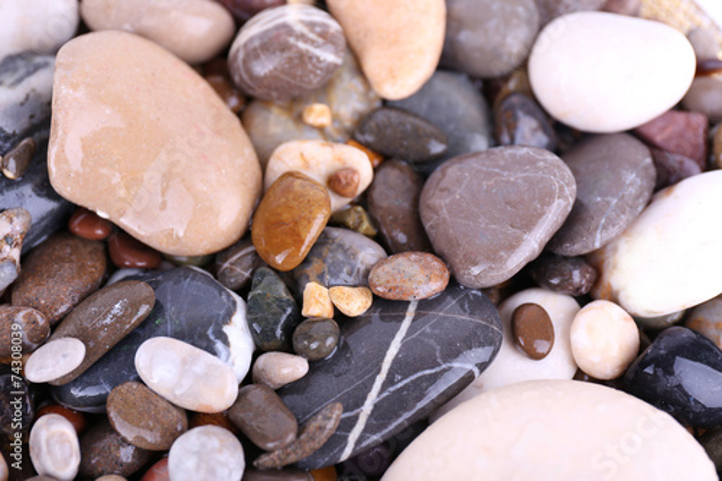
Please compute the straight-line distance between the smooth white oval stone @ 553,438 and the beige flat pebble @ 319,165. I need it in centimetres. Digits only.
7.0
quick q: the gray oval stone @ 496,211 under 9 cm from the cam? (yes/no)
no
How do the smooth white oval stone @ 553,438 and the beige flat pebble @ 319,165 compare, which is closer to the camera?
smooth white oval stone
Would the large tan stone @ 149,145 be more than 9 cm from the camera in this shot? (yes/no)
yes
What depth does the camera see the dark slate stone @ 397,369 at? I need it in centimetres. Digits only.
13.8
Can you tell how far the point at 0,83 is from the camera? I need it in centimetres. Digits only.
14.3
